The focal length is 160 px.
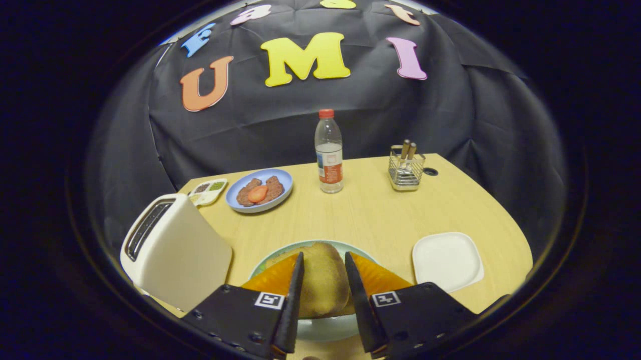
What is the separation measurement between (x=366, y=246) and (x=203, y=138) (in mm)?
825

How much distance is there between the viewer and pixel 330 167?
1.250 ft

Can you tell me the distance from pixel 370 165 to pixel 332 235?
352 millimetres

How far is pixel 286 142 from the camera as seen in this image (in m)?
0.662

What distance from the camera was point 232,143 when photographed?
2.062ft

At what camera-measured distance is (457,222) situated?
25.4 centimetres

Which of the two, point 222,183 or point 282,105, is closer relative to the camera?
point 222,183

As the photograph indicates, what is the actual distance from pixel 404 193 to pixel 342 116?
0.442 metres

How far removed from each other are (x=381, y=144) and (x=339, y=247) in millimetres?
607

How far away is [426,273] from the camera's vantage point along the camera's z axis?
0.173 meters

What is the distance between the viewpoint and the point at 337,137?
350 millimetres

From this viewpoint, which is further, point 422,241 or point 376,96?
point 376,96

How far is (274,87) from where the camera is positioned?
21.08 inches

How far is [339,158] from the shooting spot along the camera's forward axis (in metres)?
0.377

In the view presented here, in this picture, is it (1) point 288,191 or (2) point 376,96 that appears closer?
(1) point 288,191

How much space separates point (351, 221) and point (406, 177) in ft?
0.670

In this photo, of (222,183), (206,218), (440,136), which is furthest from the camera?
(440,136)

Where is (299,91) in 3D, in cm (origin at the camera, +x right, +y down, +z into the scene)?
(-10.6, -43.4, 55.6)

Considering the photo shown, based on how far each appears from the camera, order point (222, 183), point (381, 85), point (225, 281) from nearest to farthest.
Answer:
point (225, 281) < point (222, 183) < point (381, 85)

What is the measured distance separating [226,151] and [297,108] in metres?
0.401

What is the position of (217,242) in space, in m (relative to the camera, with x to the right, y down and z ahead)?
(-0.181, 0.115, 0.208)

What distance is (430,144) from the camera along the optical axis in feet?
2.273

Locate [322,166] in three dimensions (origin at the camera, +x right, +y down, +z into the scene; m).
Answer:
(-0.006, -0.046, 0.386)
